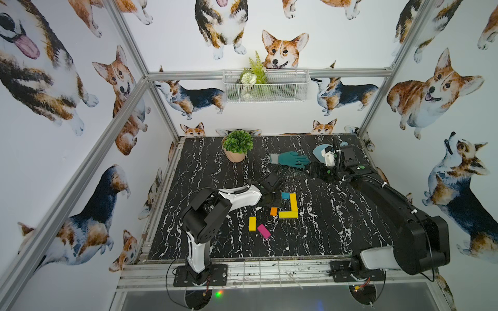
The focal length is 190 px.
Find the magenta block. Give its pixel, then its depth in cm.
(263, 230), 86.0 cm
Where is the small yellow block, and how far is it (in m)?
(252, 220), 0.886 m
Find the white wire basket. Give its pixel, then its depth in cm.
(282, 85), 86.0 cm
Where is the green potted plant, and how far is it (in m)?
(236, 144), 0.977 m
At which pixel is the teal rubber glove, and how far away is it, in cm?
(293, 158), 111.4 cm
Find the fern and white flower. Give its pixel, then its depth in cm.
(253, 79), 83.1 cm
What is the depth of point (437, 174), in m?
0.752
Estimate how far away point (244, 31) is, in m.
0.821
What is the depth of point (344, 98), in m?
1.082
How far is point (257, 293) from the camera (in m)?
0.742
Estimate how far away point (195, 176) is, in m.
1.059
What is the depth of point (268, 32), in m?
0.829
